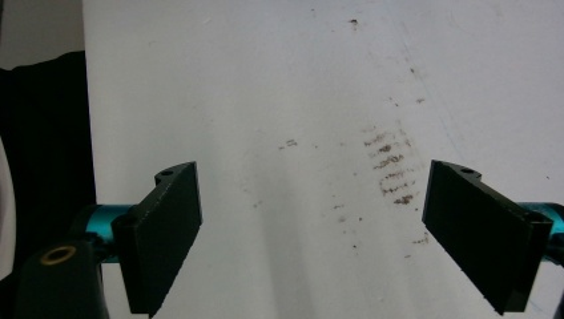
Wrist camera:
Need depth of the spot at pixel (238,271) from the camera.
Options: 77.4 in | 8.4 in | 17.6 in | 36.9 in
8.4 in
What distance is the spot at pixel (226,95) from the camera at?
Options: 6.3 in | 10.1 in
10.1 in
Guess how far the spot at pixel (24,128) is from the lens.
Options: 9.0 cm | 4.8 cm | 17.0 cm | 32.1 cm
32.1 cm
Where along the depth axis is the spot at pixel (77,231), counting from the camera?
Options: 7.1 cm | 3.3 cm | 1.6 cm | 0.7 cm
7.1 cm
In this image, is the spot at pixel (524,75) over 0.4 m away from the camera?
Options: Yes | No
No
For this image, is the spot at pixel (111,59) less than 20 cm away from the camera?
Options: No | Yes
No
